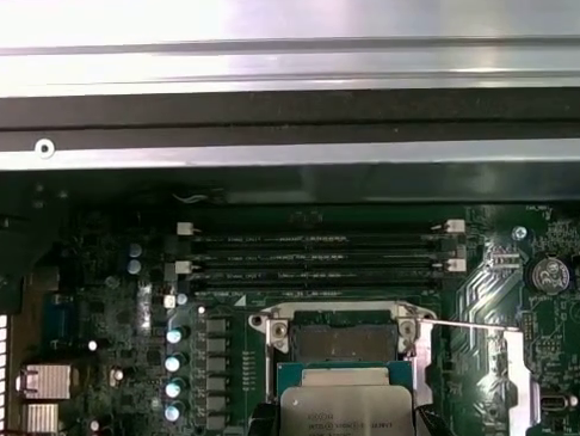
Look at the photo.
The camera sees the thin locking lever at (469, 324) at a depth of 252 millimetres.
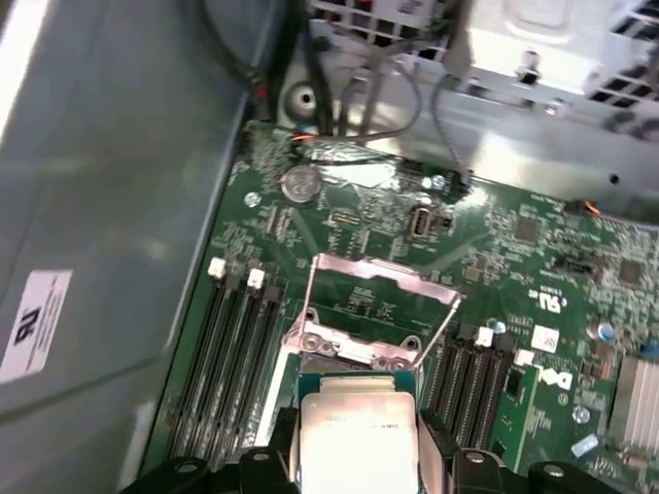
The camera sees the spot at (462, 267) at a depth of 216 millimetres.
